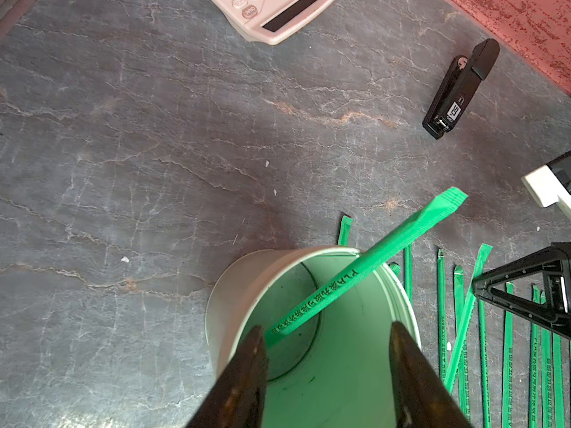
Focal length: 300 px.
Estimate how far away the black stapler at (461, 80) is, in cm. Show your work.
Real size ≈ 15.1 cm
Opposite edges: (429, 132), (488, 38)
Size in pixels = √((488 - 429)² + (132 - 38)²) = 111 px
Distance from the camera = focal length · real size / size in pixels = 300 · 15.1 / 111 = 40.8 cm
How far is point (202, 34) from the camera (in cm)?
31.2
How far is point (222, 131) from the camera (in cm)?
29.8
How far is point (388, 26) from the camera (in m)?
0.423
